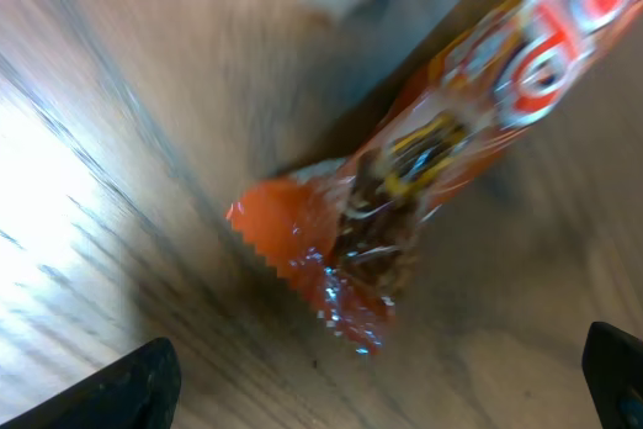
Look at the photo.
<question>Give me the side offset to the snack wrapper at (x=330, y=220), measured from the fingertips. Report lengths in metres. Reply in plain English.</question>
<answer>Seen from the wrist camera, the snack wrapper at (x=330, y=220) is offset from the fingertips by 0.011 metres to the left.</answer>
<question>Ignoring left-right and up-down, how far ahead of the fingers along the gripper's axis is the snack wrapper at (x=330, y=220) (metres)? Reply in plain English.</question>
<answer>Looking down the gripper's axis, the fingertips are behind the snack wrapper at (x=330, y=220) by 0.023 metres.</answer>
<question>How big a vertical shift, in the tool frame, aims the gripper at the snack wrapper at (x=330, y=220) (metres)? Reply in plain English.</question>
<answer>Aligning the fingers with the snack wrapper at (x=330, y=220), as seen in the wrist camera, takes a vertical move of 0.028 metres up.</answer>
